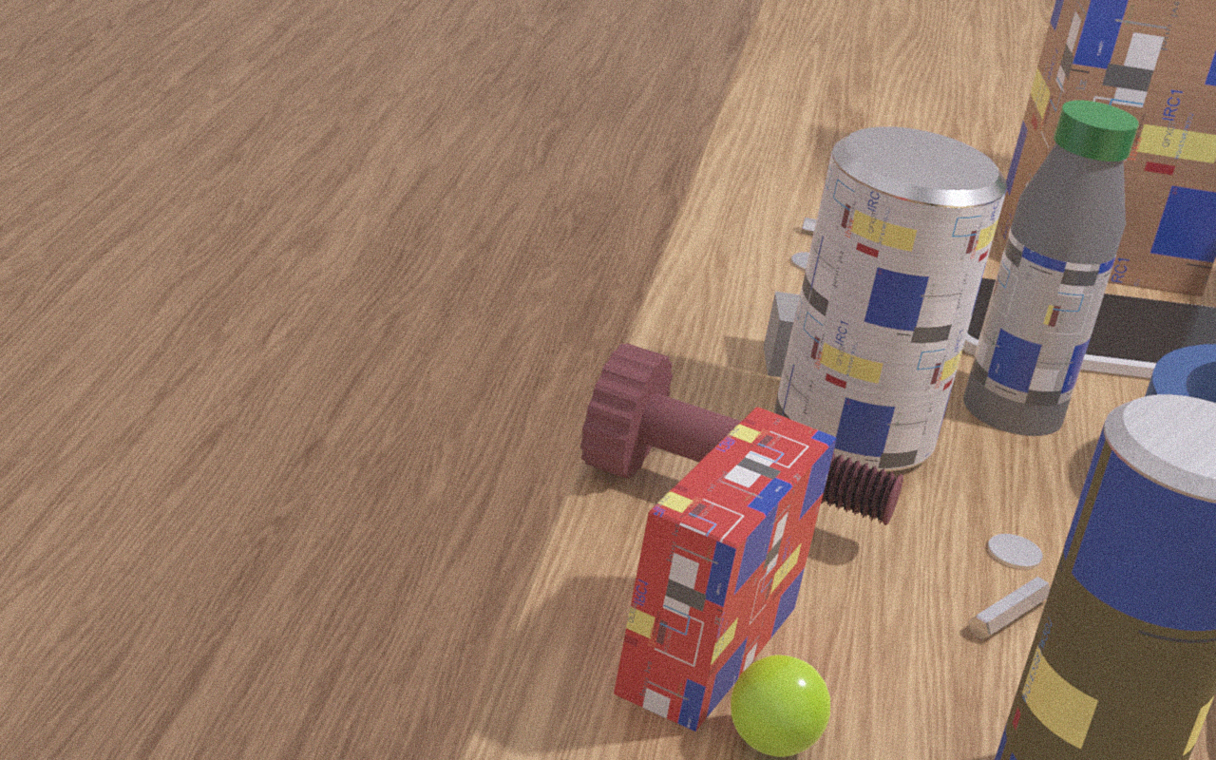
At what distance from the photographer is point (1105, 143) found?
721mm

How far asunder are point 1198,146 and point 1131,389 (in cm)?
13.9

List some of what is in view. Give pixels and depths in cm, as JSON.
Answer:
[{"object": "box", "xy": [722, 566], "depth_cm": 55.2}, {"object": "can", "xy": [889, 292], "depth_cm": 68.9}]

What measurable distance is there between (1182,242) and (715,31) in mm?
2328

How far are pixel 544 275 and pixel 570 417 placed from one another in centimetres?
33.1

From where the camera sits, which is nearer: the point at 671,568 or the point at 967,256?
the point at 671,568

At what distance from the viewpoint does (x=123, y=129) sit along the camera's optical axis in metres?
2.468

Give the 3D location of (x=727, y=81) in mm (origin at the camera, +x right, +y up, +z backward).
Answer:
(189, 475, -2976)

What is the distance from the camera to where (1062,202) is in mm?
733

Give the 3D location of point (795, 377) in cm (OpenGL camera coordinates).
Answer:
(7.3, 0.1, -73.0)

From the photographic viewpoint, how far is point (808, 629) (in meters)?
0.637

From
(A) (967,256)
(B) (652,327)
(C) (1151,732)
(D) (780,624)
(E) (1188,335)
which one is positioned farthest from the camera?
(E) (1188,335)

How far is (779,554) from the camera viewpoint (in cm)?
59.7

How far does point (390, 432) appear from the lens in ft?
6.287

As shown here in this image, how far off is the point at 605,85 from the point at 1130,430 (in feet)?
7.940

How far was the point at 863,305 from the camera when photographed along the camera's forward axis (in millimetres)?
696

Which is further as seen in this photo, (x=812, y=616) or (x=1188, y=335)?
(x=1188, y=335)

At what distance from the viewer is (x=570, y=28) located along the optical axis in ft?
10.124
